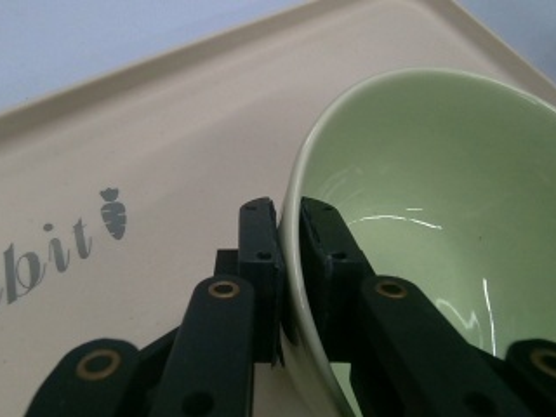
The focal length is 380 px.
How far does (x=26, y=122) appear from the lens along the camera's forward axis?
0.128 meters

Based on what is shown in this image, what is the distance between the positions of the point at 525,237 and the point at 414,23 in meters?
0.174

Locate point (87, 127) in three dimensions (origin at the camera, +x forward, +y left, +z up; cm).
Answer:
(14.1, 7.4, 3.2)

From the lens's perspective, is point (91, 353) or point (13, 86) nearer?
point (91, 353)

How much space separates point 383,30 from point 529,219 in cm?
15.5

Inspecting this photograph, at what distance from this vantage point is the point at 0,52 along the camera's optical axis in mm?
146

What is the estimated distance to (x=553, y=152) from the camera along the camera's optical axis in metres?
0.113

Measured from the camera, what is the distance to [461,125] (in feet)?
0.387

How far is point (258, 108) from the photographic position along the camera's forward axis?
17.4cm

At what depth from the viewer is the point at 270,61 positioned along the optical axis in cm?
19.1

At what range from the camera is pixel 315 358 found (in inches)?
2.59

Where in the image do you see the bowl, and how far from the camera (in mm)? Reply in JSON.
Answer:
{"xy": [471, 209], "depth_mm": 143}

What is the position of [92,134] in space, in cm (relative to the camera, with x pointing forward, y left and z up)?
(14.1, 7.2, 2.9)

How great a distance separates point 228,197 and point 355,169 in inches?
1.97

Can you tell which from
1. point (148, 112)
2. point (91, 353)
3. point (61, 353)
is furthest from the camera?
point (148, 112)

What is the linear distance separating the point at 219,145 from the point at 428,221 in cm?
9.0

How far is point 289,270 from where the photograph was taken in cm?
7.1

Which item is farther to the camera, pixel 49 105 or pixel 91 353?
pixel 49 105
